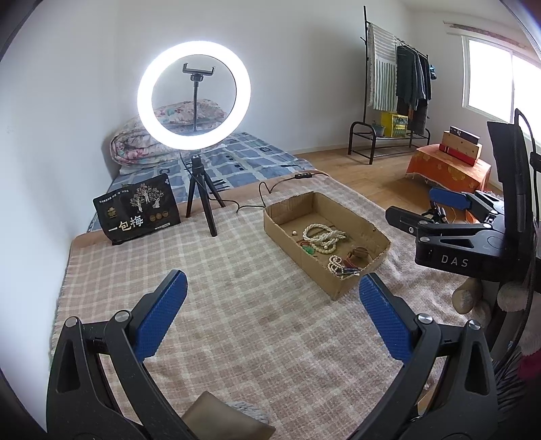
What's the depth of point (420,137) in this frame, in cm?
About 220.5 centimeters
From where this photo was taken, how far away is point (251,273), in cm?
About 40.0 centimeters
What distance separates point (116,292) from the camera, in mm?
About 334 millimeters
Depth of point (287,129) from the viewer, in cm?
About 185.8 centimeters
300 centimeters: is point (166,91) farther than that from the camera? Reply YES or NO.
NO
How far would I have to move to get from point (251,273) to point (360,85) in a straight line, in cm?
About 244.1 centimeters
